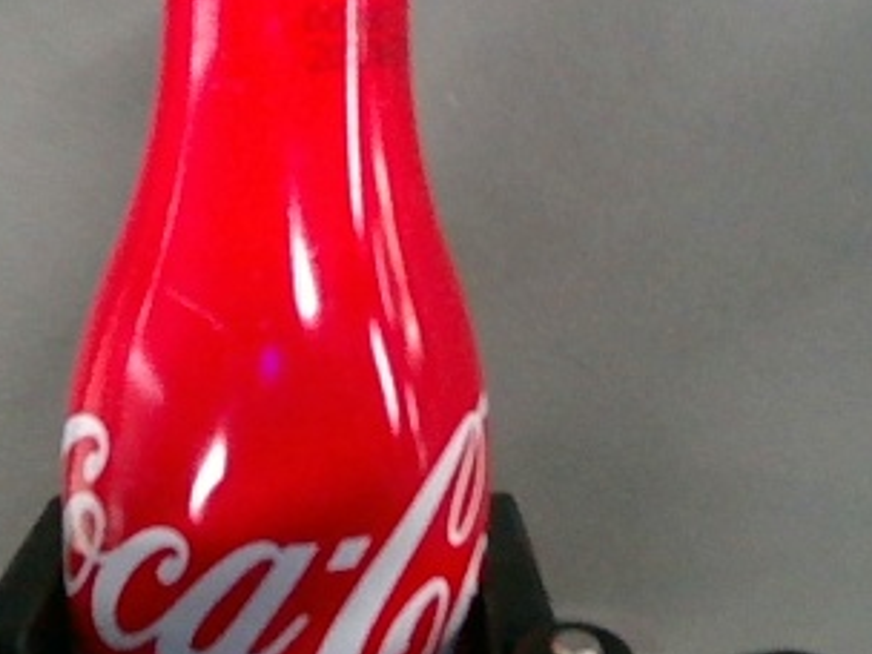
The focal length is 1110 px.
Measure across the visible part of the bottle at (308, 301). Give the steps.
Actual size: about 4.2 cm
Opposite edges: (96, 301), (463, 301)
Apparent size = 463 - 96 = 367 px
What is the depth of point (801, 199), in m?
0.237
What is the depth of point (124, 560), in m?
0.119
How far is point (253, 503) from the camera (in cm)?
11.4
